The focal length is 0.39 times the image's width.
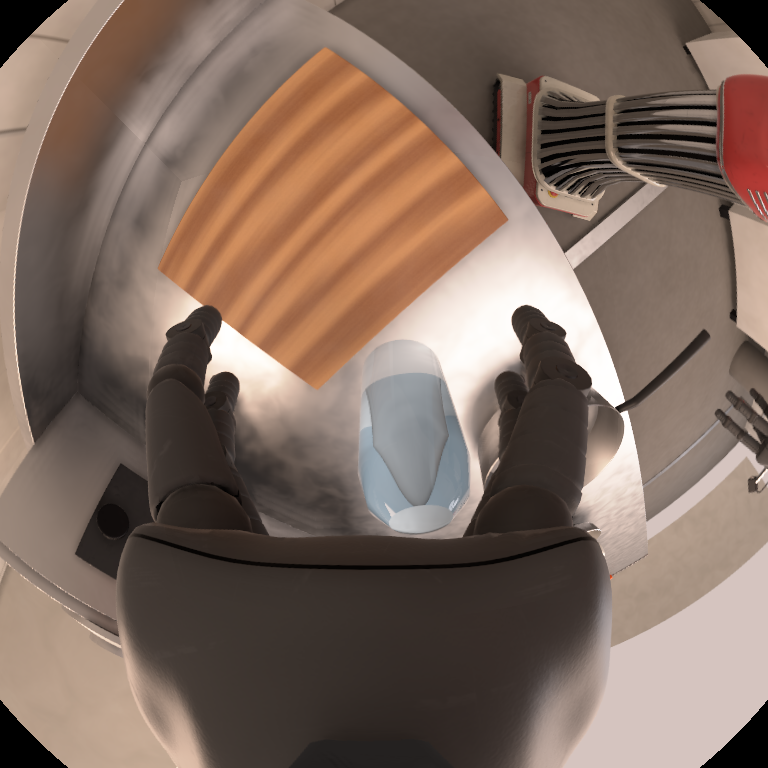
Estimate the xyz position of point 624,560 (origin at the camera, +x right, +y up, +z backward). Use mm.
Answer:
(2008, -1474, -1616)

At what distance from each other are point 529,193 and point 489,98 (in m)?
0.46

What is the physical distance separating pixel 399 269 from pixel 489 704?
360mm

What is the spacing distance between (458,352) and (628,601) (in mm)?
8569

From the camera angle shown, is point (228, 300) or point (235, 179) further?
point (228, 300)

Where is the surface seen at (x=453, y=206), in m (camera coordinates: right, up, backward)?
(0.078, 0.200, -0.290)

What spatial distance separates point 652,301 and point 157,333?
7.268ft

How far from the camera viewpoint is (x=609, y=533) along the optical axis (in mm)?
1030

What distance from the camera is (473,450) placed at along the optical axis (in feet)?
1.84

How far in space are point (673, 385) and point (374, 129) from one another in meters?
2.81

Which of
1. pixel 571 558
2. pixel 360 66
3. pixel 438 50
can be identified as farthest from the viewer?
pixel 438 50

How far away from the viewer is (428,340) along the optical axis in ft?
1.37

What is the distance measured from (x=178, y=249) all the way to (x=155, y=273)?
0.256 ft

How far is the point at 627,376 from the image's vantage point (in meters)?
1.58

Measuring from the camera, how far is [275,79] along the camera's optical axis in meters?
0.20

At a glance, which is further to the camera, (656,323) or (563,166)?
(656,323)

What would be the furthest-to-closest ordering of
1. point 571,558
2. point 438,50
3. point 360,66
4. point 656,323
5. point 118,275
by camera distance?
1. point 656,323
2. point 438,50
3. point 118,275
4. point 360,66
5. point 571,558

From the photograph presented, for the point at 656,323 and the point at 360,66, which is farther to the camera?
the point at 656,323

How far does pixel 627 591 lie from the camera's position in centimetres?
424.8

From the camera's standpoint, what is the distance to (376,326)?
0.38 meters

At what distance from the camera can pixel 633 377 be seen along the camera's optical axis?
1.59m

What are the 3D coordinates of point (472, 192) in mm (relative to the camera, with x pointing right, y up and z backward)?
(100, 216, -280)

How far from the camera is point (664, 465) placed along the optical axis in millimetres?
2411
